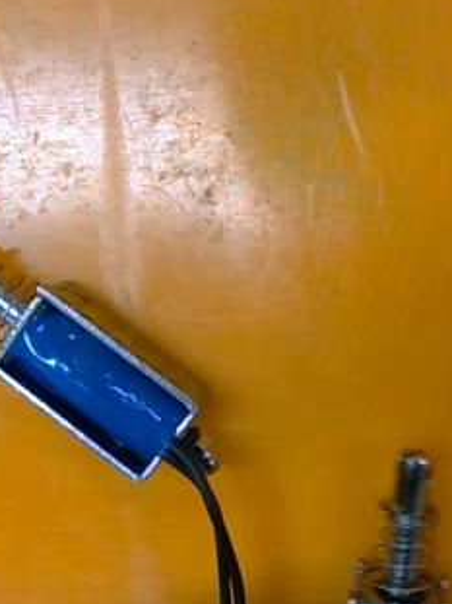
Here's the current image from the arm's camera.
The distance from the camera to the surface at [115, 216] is 126 millimeters.
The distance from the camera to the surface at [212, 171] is 123 millimeters.
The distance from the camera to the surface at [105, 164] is 125 millimeters.
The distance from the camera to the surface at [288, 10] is 119 millimeters.
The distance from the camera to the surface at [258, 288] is 124 millimeters.
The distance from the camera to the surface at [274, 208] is 122 millimeters.
